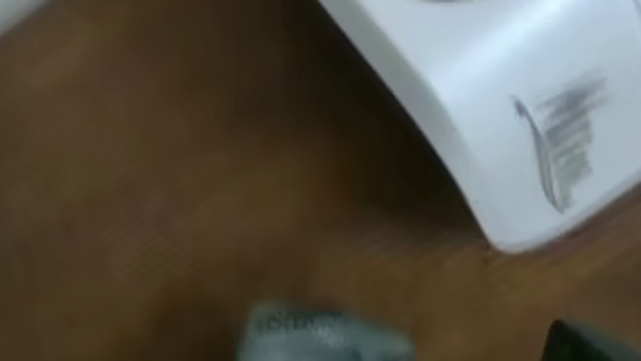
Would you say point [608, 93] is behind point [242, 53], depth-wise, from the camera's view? nope
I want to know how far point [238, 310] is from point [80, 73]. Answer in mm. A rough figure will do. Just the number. 86
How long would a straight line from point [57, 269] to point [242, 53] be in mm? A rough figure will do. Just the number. 76
